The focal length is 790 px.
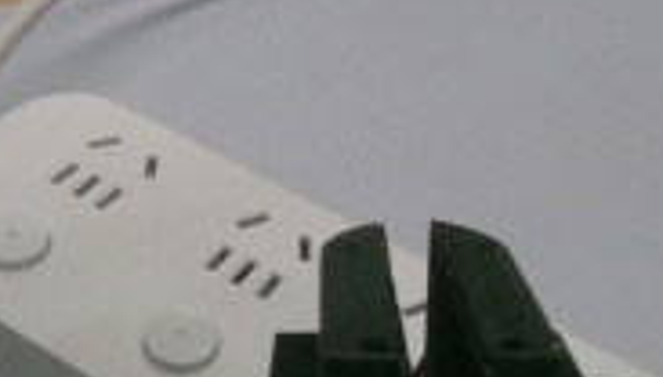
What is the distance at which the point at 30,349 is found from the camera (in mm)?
145

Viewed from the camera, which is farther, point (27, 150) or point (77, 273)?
point (27, 150)

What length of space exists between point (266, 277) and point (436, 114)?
125 mm

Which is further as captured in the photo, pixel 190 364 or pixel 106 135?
pixel 106 135

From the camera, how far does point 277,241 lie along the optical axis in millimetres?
173

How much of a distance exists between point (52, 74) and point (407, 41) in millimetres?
129

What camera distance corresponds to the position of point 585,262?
0.753 feet

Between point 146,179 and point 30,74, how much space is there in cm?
8.9

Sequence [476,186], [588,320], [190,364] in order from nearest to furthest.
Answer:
[190,364] < [588,320] < [476,186]

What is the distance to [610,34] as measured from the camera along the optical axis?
1.098 feet

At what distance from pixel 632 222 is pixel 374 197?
0.08 metres

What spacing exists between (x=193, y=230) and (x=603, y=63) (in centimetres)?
20.8

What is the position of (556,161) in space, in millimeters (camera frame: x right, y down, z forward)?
(75, -9, 263)

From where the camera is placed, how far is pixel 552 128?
0.28 meters

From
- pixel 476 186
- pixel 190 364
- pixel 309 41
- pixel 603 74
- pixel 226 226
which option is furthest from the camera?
pixel 603 74

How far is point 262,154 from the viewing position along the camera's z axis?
0.783ft

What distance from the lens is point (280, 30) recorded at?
11.41 inches

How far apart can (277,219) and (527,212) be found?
0.316 feet

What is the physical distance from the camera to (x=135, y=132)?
0.625 feet

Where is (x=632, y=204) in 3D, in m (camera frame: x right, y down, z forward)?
(0.097, 0.005, 0.253)

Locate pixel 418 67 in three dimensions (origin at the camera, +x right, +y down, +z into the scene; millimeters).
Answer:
(31, -44, 289)

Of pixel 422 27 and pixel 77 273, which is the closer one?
pixel 77 273

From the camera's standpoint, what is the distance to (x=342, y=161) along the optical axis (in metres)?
0.24
